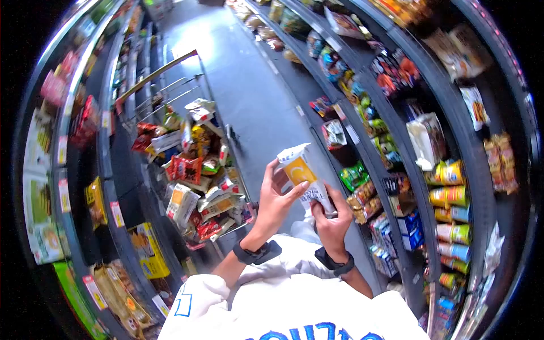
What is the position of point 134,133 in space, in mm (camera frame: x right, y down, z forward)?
(-668, -181, 586)

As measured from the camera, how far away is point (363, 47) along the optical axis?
2.113 ft

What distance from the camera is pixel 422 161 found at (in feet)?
1.735

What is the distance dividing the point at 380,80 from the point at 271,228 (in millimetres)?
757

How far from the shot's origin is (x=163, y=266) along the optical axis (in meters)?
0.585

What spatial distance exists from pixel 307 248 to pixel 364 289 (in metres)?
0.202

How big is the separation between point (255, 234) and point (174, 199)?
461 mm

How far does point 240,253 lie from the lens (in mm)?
294

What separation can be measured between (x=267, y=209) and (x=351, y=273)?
246mm

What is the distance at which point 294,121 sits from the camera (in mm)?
1353

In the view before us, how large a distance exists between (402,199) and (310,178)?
28.70 inches

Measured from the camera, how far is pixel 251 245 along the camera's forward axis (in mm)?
287

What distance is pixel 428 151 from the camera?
19.46 inches

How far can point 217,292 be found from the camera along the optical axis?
276 mm

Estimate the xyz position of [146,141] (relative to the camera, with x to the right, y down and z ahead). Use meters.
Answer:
(-0.589, -0.139, 0.599)

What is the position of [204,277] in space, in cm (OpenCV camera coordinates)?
(-14.7, 21.0, 27.9)

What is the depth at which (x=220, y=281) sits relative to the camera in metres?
0.290
